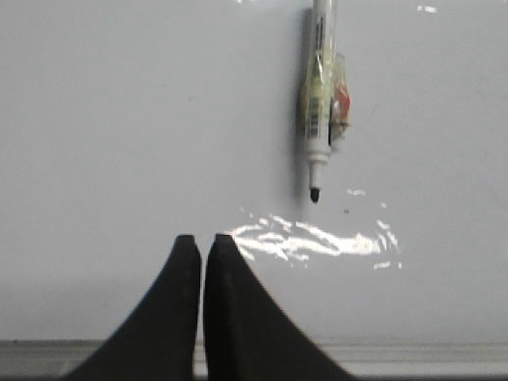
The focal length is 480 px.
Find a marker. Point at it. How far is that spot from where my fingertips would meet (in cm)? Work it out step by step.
Where the fingertips would meet: pixel (202, 269), depth ≈ 11.6 cm
Marker: pixel (320, 71), depth ≈ 27.9 cm
Ahead = object depth - fingertip depth = 27.9 - 11.6 = 16.3 cm
Right of the fingertips ≈ 6.7 cm
Down from the fingertips ≈ -6.7 cm
Total distance = sqrt(ahead^2 + right^2 + down^2) = sqrt(16.3^2 + 6.7^2 + (-6.7)^2) = 18.9 cm
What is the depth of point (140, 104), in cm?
29.6
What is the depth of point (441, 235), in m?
0.28
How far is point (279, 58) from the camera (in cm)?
30.6
